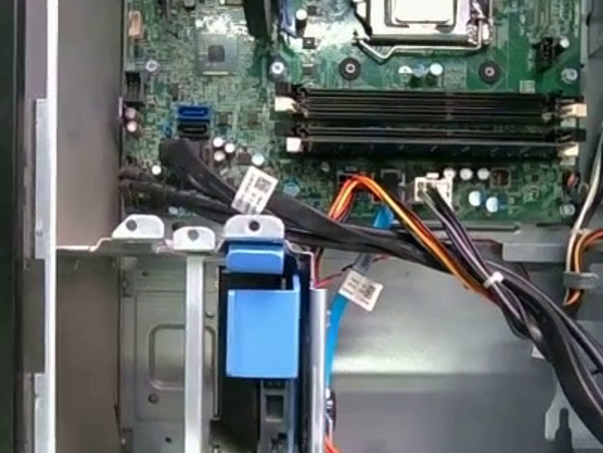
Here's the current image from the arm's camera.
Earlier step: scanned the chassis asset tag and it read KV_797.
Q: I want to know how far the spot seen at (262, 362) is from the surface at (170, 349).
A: 16.6 cm
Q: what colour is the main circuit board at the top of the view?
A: green
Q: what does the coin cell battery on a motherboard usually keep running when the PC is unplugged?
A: the real-time clock
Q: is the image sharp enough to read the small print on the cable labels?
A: No, the image is a bit soft and the small print on the labels isn't legible.
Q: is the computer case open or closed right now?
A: open
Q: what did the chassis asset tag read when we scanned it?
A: KV_797
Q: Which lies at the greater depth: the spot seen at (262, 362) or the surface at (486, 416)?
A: the surface at (486, 416)
